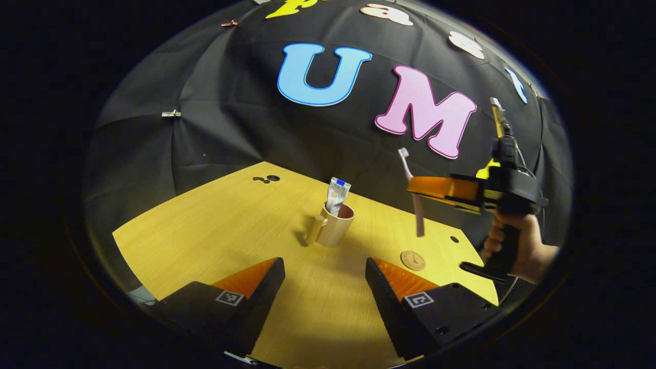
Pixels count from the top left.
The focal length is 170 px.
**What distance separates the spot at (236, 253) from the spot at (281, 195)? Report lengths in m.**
0.289 meters

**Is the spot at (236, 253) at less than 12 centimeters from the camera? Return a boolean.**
false

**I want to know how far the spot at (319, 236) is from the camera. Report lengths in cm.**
36.5 centimeters

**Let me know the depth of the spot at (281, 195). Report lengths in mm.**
528 millimeters

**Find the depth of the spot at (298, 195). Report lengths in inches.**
21.9 inches

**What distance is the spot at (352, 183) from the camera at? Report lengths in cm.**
66.7 centimeters

